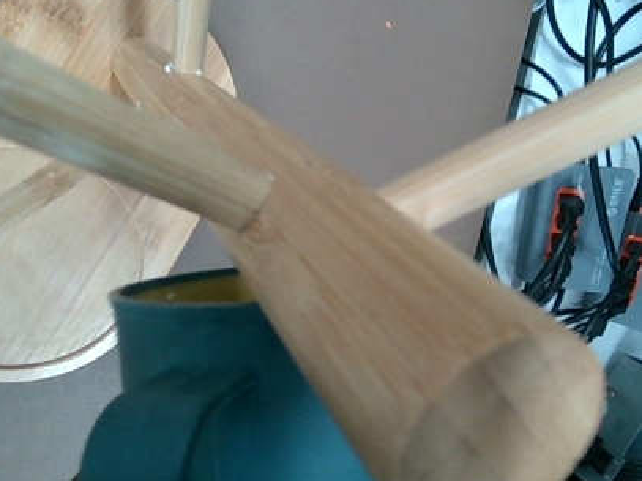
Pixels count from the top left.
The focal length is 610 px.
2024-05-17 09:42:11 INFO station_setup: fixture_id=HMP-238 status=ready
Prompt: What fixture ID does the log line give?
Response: HMP-238

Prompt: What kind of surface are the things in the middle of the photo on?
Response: A plain grey-brown surface

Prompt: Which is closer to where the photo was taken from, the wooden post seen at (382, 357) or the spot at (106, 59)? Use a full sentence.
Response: Of the wooden post seen at (382, 357) and the spot at (106, 59), the camera is closer to the wooden post seen at (382, 357).

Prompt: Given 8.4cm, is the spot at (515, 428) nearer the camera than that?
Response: yes

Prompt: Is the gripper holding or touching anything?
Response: No gripper fingers are in view, and nothing can be seen being held.

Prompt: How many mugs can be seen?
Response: One

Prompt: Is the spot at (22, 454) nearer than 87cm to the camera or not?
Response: yes

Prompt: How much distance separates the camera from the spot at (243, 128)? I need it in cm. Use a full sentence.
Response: The z-distance from the camera to the spot at (243, 128) is 12.2cm.

